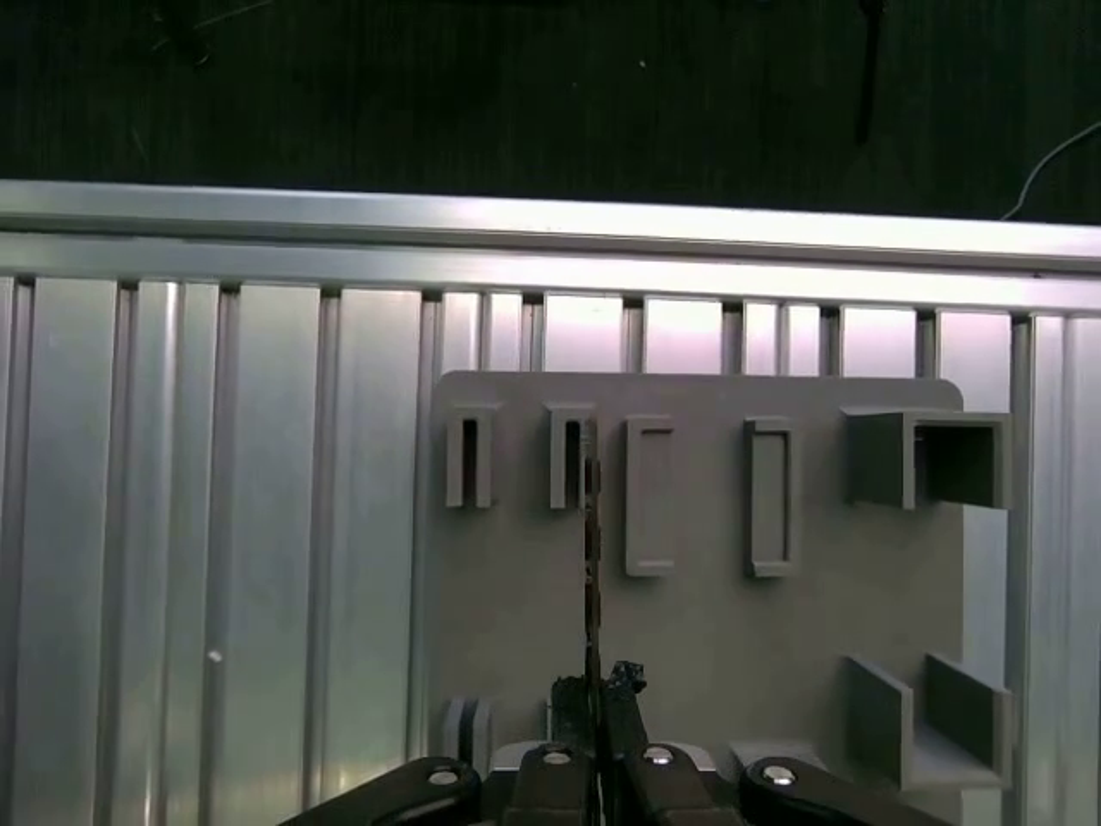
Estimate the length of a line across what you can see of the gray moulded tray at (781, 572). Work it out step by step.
Physical span ≈ 20.9 cm
Opposite edges: (424, 576), (961, 586)
Span in the image = √((961 − 424)² + (586 − 576)²) = 537 px
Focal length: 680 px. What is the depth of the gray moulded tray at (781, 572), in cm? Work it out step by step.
Depth = focal length × physical span / span in the image = 680 × 20.9 / 537 = 26.5 cm
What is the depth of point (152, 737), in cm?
26.1
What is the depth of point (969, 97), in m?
1.12
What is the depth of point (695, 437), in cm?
26.3
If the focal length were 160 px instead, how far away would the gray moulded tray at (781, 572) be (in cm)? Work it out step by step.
Depth = focal length × physical span / span in the image = 160 × 20.9 / 537 = 6.2 cm
